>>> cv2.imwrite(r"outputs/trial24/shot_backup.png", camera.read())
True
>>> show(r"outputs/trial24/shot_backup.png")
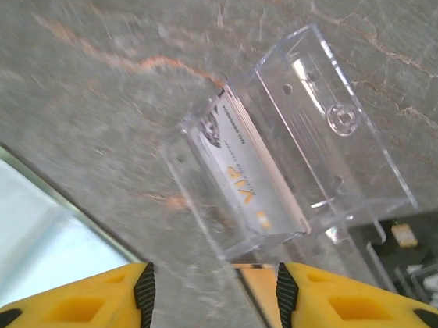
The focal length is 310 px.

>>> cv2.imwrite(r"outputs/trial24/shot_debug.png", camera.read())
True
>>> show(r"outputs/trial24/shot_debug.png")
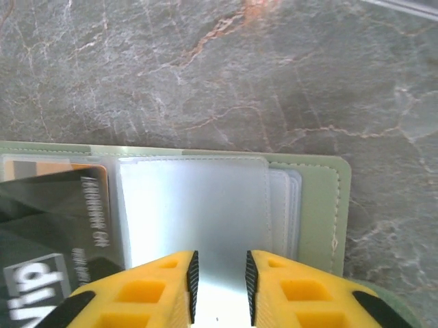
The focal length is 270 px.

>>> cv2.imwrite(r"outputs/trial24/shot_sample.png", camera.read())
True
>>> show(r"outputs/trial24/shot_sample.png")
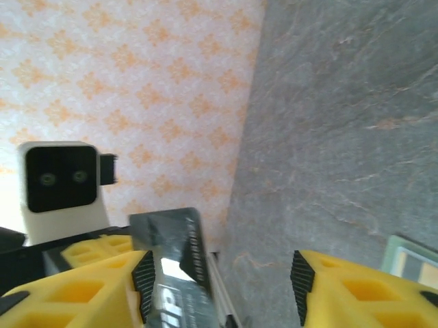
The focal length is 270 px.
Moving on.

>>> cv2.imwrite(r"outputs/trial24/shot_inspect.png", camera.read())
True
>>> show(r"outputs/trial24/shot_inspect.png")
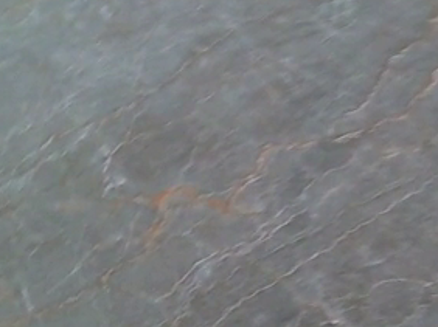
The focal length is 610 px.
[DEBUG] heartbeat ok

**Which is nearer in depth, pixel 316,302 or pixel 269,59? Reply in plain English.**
Pixel 316,302 is in front.

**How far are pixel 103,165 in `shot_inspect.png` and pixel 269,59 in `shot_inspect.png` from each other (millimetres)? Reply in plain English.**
I'd say 96 mm.

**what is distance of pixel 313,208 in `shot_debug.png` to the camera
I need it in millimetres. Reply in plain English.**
89 mm or so.

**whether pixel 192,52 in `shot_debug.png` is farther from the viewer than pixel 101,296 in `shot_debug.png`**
yes

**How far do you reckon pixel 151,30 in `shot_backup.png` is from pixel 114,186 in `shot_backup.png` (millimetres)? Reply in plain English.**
About 129 mm apart.

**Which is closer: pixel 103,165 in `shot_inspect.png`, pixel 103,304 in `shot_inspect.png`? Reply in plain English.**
It's pixel 103,304 in `shot_inspect.png`.

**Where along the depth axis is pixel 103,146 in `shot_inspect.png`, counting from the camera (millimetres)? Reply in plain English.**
It's roughly 263 mm from the lens.

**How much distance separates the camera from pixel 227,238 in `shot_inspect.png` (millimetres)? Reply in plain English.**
Close to 233 mm.

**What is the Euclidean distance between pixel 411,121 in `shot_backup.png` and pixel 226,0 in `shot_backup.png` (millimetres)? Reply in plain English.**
It's about 185 mm.

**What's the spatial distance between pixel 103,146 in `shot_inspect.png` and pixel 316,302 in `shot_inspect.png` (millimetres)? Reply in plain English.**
~111 mm

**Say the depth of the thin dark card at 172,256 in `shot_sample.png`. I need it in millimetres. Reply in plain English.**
Close to 99 mm.

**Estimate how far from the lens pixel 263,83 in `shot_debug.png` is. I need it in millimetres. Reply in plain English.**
91 mm from the camera.

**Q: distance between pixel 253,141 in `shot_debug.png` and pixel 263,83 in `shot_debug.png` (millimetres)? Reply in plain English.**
roughly 20 mm

